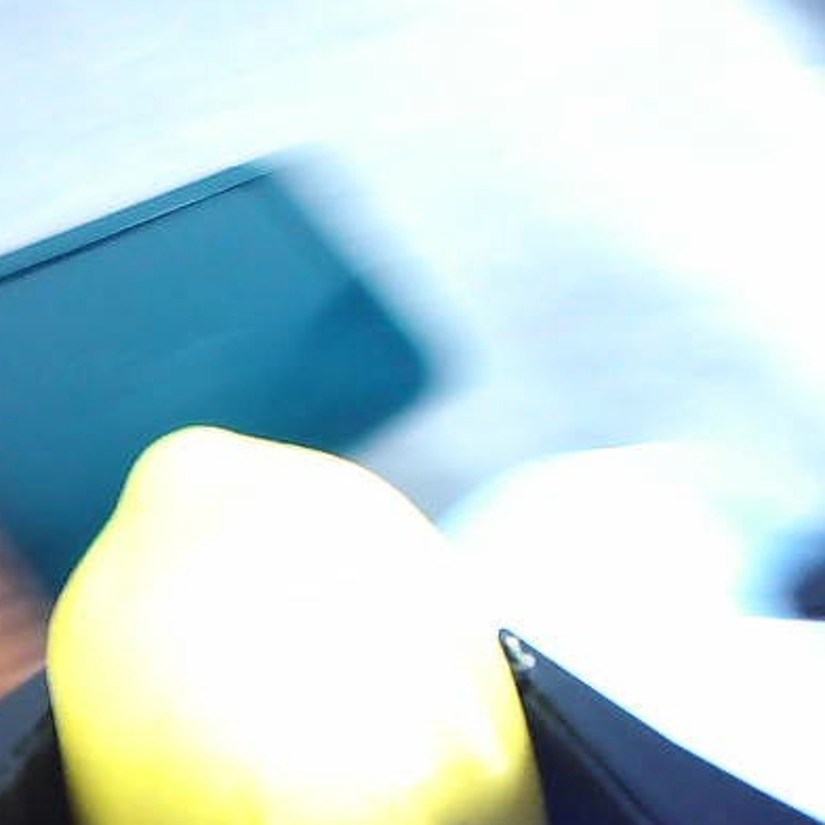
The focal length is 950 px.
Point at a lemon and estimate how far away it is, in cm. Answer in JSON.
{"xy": [304, 783], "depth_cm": 8.3}
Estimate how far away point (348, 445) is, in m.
0.455
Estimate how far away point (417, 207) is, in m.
0.552
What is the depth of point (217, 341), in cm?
45.4
